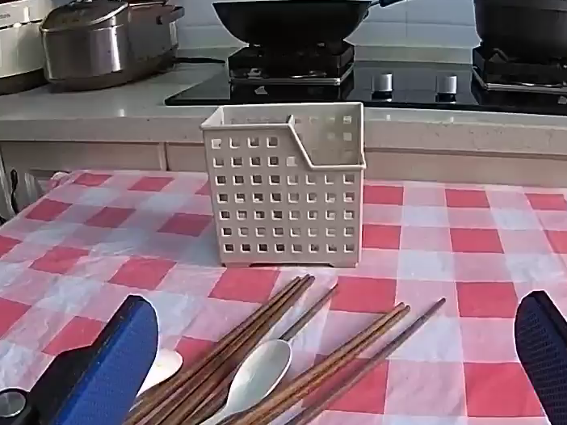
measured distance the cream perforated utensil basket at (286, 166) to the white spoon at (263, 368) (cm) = 18.5
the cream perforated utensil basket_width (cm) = 14.3
